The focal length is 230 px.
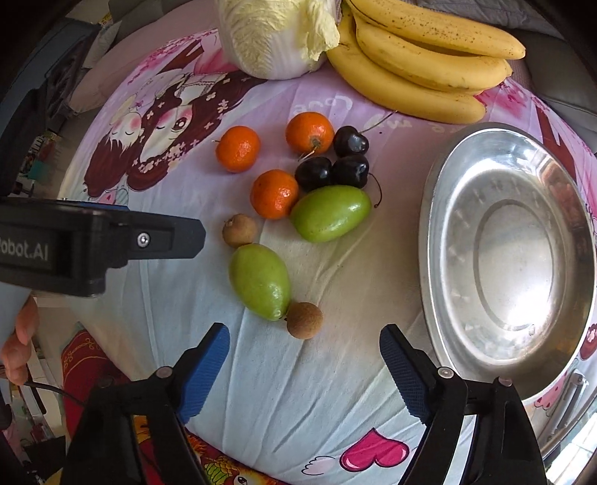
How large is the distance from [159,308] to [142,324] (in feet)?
0.14

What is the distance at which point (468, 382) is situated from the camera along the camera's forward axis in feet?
0.21

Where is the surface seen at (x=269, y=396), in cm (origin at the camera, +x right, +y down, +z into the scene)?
(-3.2, 13.1, 19.5)

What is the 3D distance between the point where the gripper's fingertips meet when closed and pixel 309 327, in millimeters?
49

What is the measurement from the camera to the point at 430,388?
2.45 inches

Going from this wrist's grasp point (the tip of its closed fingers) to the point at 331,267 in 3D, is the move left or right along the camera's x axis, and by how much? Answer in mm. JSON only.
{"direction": "right", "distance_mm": 25}

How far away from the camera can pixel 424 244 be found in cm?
15.4

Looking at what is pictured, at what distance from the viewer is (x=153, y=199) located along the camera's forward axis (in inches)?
9.81

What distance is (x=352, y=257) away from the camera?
19.8 centimetres

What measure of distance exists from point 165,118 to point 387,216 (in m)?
0.37

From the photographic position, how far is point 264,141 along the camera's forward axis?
229 mm

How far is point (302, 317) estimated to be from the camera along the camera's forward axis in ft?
0.58

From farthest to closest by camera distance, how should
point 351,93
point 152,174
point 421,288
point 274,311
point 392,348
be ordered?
point 152,174
point 351,93
point 274,311
point 421,288
point 392,348

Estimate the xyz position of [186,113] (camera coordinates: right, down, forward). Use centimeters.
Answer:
(-17.5, -22.4, 26.0)

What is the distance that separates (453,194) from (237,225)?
0.21 m

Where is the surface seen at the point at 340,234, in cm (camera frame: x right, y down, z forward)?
(3.1, -2.3, 18.4)

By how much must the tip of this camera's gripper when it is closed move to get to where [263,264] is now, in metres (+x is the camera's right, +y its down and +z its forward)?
(-0.032, -0.035, 0.054)

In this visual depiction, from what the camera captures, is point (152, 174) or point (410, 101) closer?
point (410, 101)

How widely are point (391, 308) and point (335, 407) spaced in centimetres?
10.7

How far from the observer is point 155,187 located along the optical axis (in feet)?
0.82

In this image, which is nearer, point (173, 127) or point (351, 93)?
point (351, 93)

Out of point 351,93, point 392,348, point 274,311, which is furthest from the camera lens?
point 351,93

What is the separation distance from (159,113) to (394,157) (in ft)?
1.24

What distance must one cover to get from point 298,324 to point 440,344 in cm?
11.5

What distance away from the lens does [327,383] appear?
18.7cm

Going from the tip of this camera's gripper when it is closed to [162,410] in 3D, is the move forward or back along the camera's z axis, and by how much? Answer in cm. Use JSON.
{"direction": "back", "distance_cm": 7.9}
